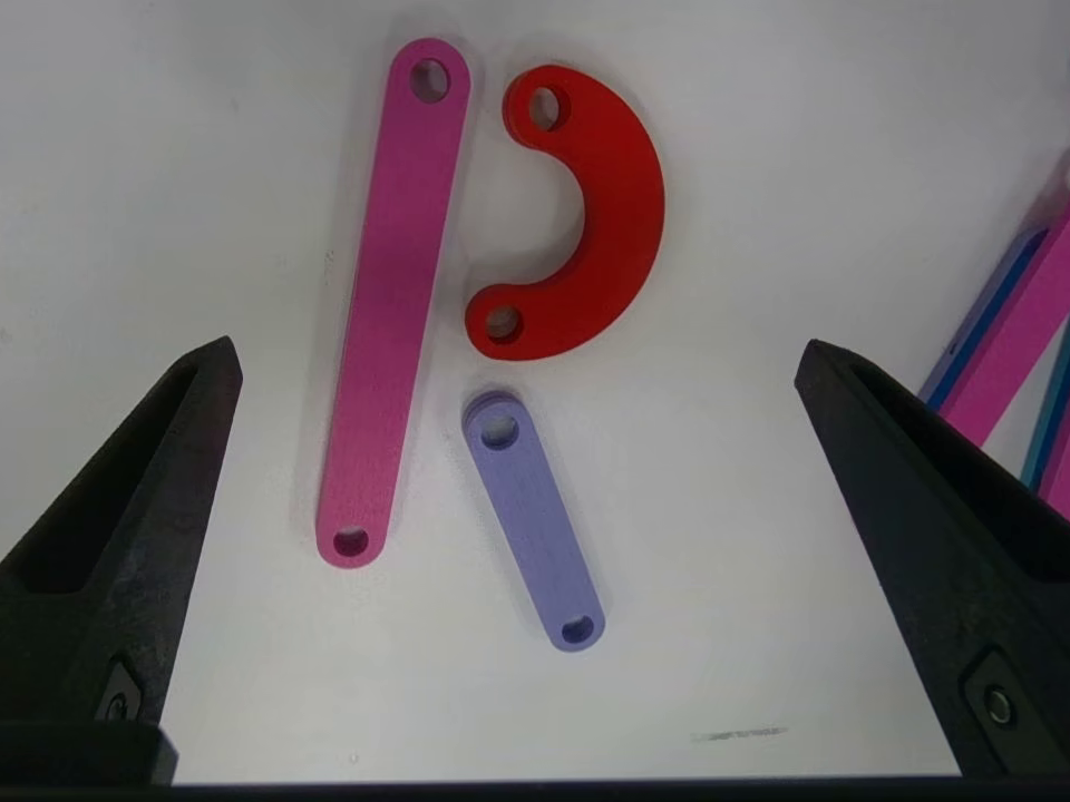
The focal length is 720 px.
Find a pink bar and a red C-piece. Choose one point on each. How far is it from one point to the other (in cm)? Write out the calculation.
Pink bar: at (418, 135), depth ~ 15.9 cm
Red C-piece: at (527, 319), depth ~ 17.9 cm
Gap across the image ~ 4.6 cm
Depth gap = 17.9 - 15.9 = 2.0 cm
Distance = sqrt(gap across the image**2 + depth gap**2) = sqrt(4.6**2 + 2.0**2) = 5.0 cm
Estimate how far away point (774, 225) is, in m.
0.192
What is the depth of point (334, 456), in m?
0.179
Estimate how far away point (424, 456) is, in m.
0.191
